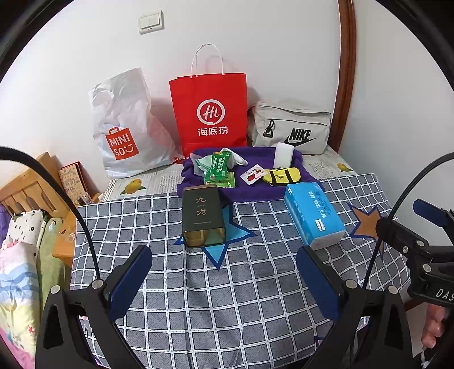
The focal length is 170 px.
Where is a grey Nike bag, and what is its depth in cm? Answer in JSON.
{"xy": [292, 130], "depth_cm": 53.4}
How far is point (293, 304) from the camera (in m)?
0.249
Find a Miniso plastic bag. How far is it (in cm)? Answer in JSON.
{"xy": [124, 133], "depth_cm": 39.7}
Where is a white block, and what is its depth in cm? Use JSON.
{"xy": [283, 154], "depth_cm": 47.9}
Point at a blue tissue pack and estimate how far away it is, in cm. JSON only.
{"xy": [313, 215], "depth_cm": 31.8}
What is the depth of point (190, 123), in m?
0.508
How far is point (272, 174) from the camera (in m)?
0.467
